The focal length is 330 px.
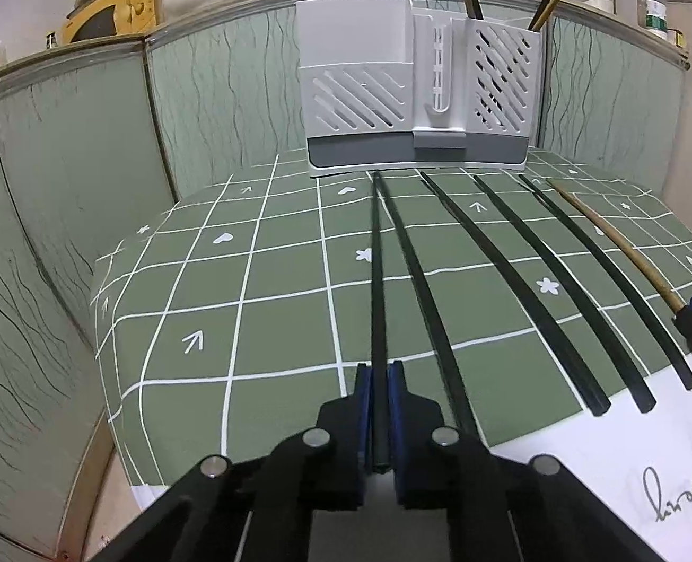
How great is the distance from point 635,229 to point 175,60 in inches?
35.05

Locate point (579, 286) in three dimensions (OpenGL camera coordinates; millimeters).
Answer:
(137, -2, -156)

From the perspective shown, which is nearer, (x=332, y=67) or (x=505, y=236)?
(x=505, y=236)

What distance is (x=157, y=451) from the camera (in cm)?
10.4

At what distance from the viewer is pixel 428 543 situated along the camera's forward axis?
0.07 metres

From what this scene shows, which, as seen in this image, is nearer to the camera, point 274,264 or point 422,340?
point 422,340

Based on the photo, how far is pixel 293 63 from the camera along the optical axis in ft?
1.85

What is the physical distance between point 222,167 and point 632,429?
0.84 m

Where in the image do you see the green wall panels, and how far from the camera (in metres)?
[208, 105], 0.631 metres

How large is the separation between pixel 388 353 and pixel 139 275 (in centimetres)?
18.5

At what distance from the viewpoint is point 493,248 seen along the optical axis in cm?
19.0

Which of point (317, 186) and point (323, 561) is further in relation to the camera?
point (317, 186)

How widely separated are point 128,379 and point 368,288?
137 mm

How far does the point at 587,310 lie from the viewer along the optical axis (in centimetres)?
14.1

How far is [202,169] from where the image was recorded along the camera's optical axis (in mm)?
737

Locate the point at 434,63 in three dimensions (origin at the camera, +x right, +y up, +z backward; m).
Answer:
(0.077, 0.205, -0.248)

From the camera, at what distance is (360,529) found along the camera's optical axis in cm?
7.9

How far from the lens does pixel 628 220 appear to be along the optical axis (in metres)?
0.22

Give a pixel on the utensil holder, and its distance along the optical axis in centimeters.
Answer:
(414, 89), 26.6 centimeters
